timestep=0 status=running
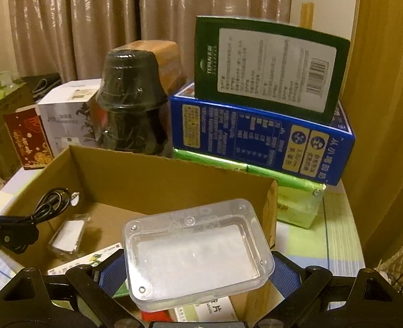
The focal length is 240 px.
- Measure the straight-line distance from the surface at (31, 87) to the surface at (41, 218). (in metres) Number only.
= 1.423
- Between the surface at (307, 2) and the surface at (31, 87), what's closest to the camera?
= surface at (307, 2)
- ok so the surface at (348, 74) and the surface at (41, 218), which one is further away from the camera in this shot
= surface at (348, 74)
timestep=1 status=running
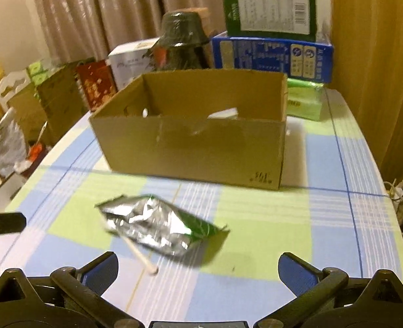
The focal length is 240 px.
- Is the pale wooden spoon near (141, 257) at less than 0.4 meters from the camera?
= Yep
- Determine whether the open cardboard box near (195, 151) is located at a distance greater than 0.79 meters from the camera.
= Nope
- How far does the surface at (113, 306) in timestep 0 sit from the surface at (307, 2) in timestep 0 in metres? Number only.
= 0.939
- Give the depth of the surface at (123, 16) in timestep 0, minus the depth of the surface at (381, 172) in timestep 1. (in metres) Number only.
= 0.359
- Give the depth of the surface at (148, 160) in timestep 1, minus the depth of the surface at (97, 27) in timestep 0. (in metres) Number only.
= -0.790
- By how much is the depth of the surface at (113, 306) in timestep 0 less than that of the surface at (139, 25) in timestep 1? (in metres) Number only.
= 1.388
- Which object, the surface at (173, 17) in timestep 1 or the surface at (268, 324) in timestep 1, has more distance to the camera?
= surface at (173, 17) in timestep 1
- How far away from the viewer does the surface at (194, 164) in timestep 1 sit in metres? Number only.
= 0.413
